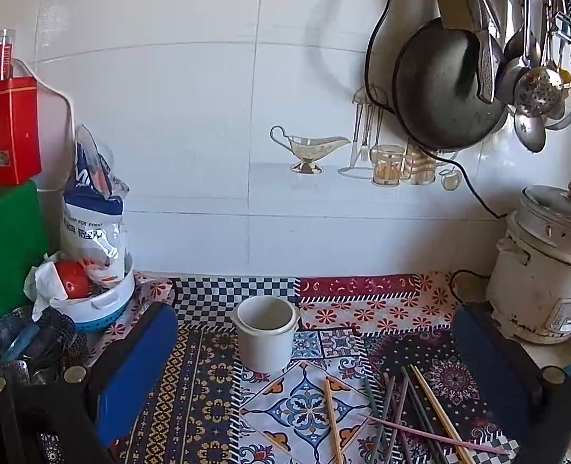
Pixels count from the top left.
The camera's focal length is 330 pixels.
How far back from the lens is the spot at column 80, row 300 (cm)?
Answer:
It's 42.7 cm away.
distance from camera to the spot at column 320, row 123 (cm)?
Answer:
It's roughly 51.9 cm from the lens.
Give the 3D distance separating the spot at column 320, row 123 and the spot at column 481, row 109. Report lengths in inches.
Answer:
That's roughly 11.0 in.
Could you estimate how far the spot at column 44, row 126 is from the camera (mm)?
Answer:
477 mm from the camera.
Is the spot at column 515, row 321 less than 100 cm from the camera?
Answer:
Yes
